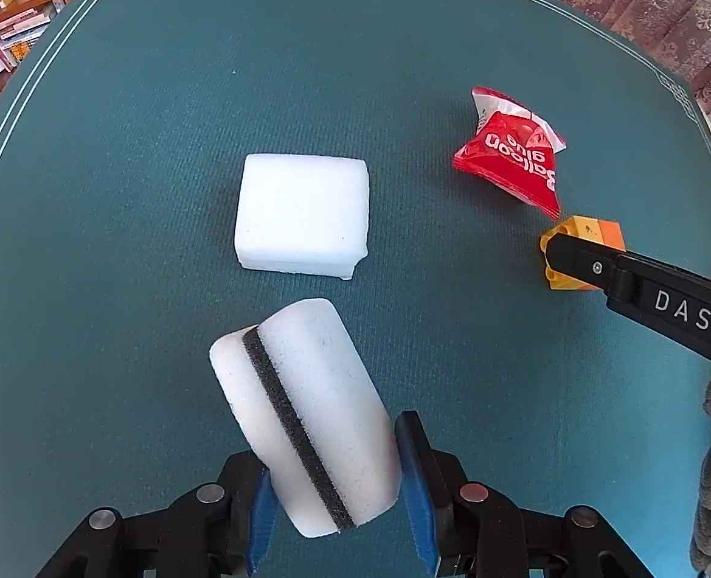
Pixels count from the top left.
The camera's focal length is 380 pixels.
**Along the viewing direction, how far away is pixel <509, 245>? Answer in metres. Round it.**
~0.19 m

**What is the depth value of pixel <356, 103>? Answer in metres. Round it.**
~0.19 m

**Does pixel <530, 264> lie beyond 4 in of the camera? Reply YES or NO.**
YES

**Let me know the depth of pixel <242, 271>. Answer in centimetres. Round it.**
~16 cm

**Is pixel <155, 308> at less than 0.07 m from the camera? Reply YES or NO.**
NO

